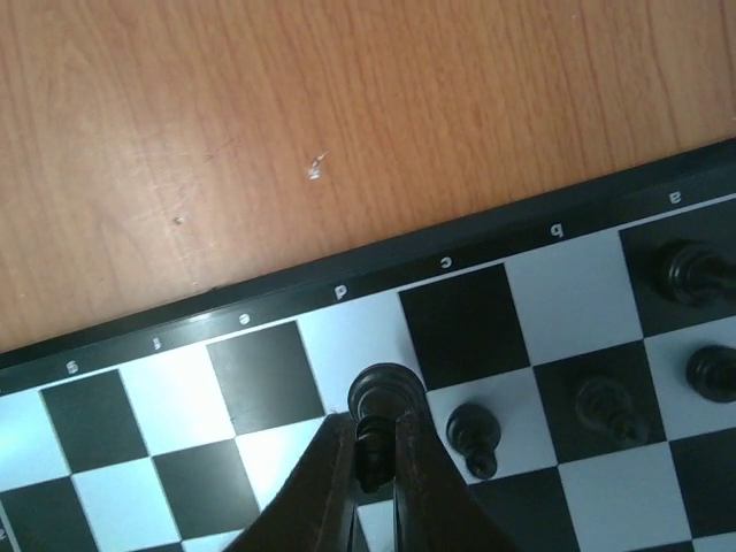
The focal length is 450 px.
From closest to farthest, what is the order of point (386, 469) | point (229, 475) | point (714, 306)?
point (386, 469)
point (714, 306)
point (229, 475)

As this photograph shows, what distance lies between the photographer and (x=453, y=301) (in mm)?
130

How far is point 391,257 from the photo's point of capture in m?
0.131

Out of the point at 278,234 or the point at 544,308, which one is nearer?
the point at 544,308

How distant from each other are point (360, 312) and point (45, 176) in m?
0.124

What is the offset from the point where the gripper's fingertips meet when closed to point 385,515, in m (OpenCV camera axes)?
(0.004, 0.042, 0.046)

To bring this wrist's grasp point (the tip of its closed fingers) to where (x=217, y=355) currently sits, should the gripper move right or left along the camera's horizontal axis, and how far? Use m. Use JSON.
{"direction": "left", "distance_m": 0.048}

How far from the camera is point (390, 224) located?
0.146 m

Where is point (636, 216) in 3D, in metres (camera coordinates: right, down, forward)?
(0.073, -0.016, 0.122)

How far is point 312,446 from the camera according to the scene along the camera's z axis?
74 millimetres

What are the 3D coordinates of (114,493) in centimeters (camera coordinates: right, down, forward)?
(-8.7, 7.5, 15.3)

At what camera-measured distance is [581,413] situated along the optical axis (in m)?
0.125

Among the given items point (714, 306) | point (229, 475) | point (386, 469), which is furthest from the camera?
point (229, 475)

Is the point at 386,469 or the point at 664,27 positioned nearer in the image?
the point at 386,469

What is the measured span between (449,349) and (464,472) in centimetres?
3.9

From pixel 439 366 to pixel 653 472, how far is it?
2.73 inches

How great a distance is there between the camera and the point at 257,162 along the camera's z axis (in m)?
0.149

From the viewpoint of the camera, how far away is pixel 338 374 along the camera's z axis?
13.7 centimetres

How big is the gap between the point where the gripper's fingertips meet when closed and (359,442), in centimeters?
0.9

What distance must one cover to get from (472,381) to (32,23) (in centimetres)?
18.7

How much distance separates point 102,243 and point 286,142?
7.6 cm

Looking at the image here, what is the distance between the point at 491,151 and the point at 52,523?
0.197 m

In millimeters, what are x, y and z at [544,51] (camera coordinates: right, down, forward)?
(53, -67, 134)

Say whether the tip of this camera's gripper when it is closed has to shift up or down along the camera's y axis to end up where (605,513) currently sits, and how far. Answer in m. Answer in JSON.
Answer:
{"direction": "down", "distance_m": 0.037}

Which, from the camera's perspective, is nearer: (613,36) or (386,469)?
(386,469)

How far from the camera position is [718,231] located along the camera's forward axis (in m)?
0.120

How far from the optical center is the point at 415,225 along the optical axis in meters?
0.145
